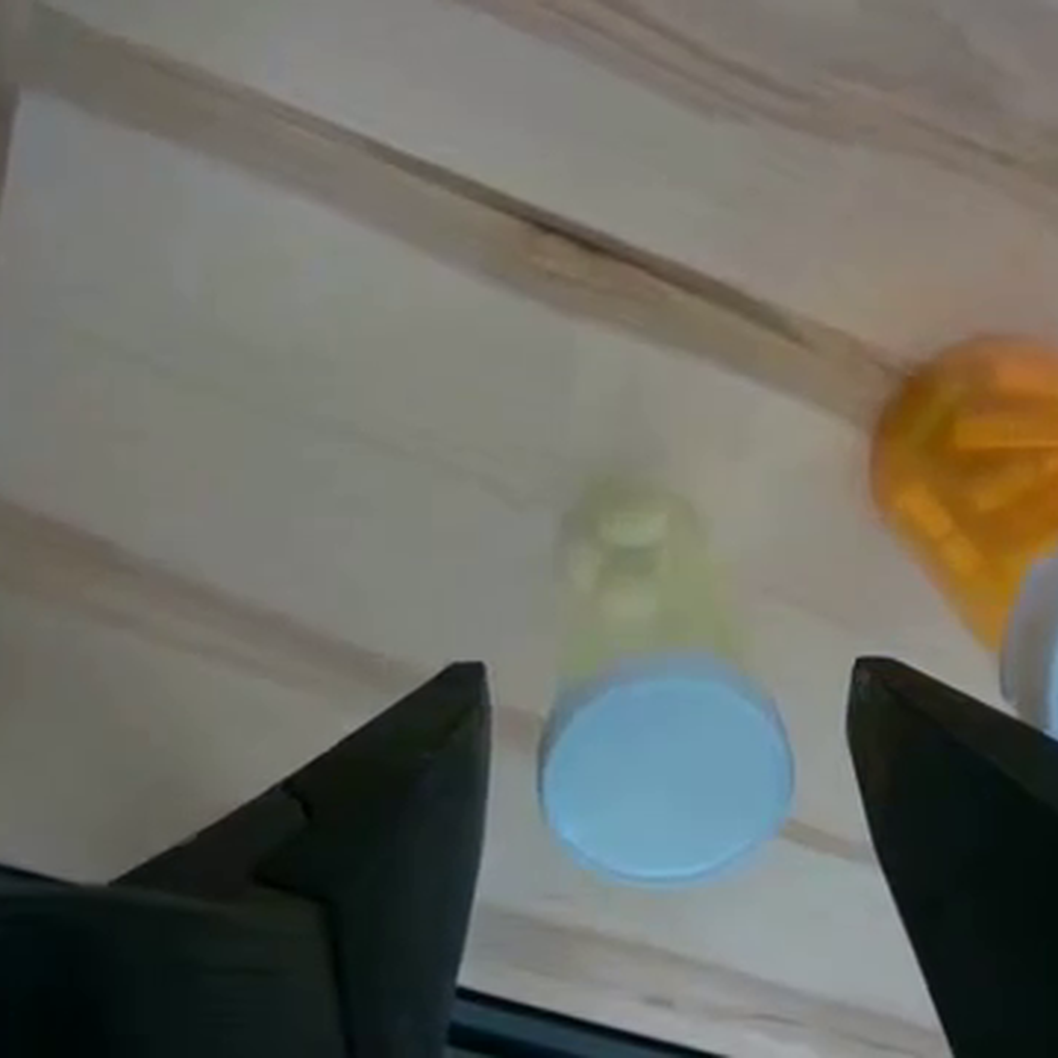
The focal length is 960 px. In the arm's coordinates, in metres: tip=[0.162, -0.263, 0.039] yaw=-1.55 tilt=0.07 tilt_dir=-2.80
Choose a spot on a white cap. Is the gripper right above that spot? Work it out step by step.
White cap: at (668, 768)
Where the gripper would land: (670, 705)
Error right in the picture: about -0.002 m
Error up in the picture: about 0.003 m
Picture right, in the arm's axes = (cos(yaw), sin(yaw)) = (cos(-1.55), sin(-1.55)) = (0.021, -1.000)
Picture up, in the arm's axes = (-sin(yaw), cos(yaw)) = (1.000, 0.021)
Move = error right * picture right + error up * picture up = -0.002 * (0.021, -1.000) + 0.003 * (1.000, 0.021) = (0.003, 0.002) m
Target = tip + move = (0.162, -0.263) + (0.003, 0.002) = (0.165, -0.261) m
Distance to move = sqrt(0.003^2 + 0.002^2) = 0.004 m
Lined up (within 0.02 m)? 0.004 < 0.02, so yes
